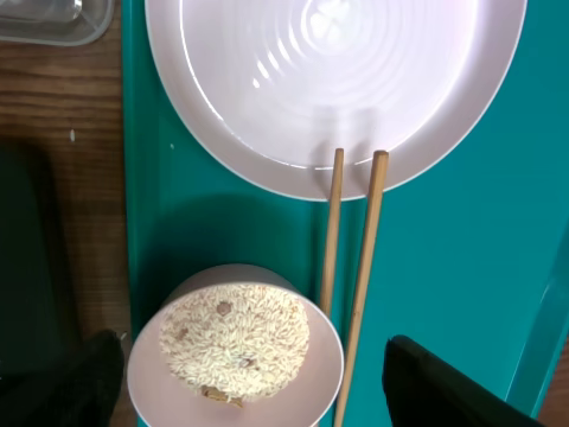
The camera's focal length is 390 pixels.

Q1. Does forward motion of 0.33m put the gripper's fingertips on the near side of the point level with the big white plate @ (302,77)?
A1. No

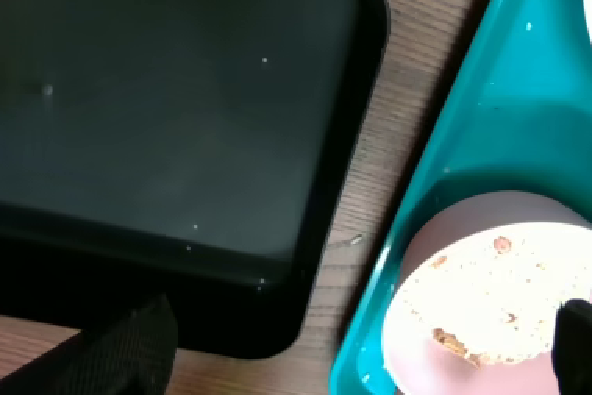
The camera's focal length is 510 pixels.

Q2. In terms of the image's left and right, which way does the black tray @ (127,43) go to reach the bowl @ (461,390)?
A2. Right

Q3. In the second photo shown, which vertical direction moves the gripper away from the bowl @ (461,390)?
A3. Up

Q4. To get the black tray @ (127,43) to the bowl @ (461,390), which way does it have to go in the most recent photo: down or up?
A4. Down

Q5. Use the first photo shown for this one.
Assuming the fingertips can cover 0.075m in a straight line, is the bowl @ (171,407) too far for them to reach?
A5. Yes

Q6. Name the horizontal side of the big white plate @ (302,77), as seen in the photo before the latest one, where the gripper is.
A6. Left

